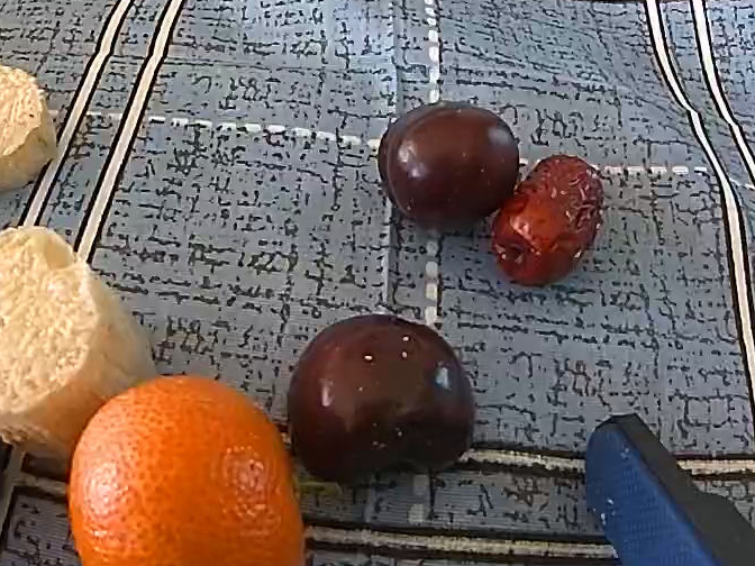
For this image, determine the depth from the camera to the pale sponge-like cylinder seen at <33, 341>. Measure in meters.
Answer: Roughly 0.092 m.
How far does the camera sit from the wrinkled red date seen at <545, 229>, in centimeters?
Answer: The wrinkled red date seen at <545, 229> sits about 12.1 cm away.
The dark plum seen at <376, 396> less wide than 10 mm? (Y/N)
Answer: N.
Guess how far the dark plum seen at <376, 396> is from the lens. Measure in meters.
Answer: 0.099 m or so.
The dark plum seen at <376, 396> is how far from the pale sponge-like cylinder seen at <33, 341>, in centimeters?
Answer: Estimated: 5.0 cm.
